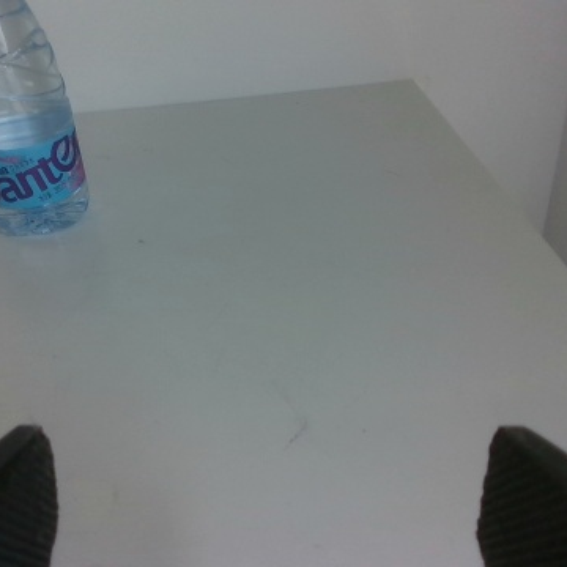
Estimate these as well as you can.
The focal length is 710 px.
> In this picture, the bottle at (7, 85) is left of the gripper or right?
Left.
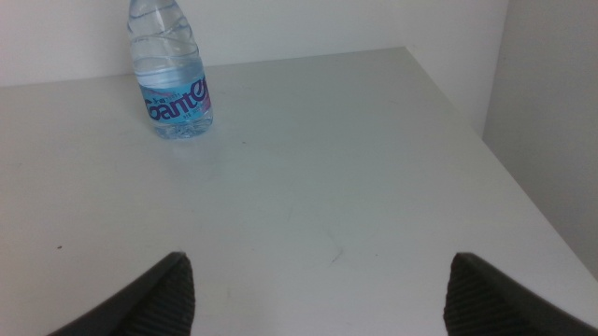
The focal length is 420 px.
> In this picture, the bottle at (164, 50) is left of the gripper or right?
Left.
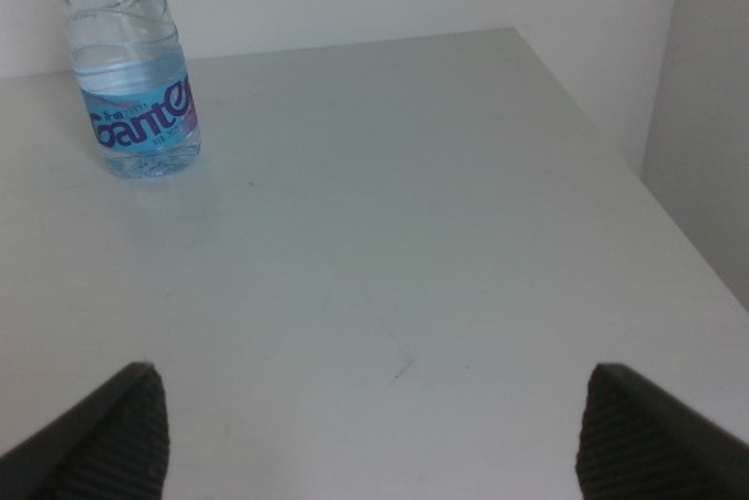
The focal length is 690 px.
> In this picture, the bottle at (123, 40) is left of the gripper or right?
Left.
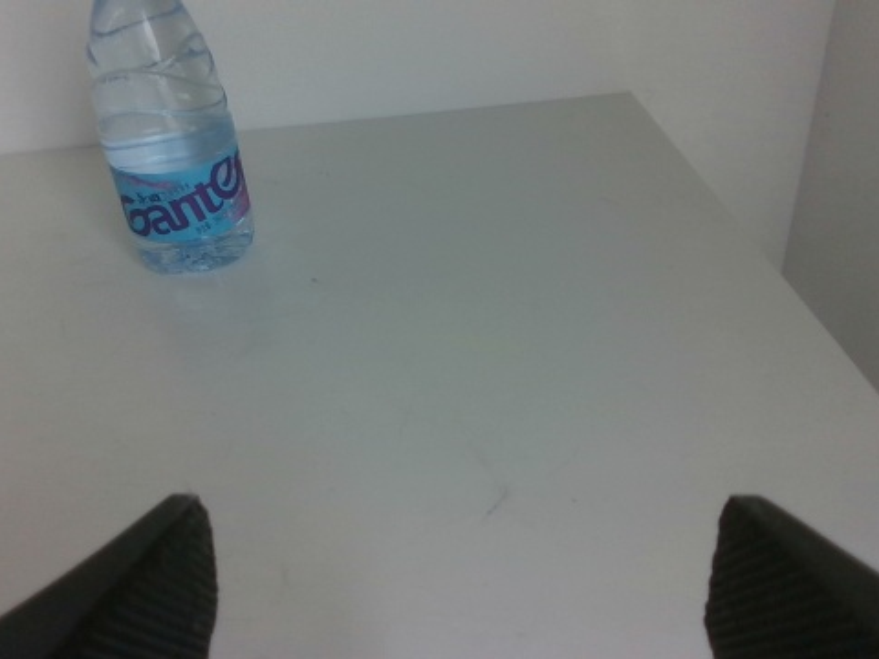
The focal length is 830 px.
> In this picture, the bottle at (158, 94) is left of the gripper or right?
Left.
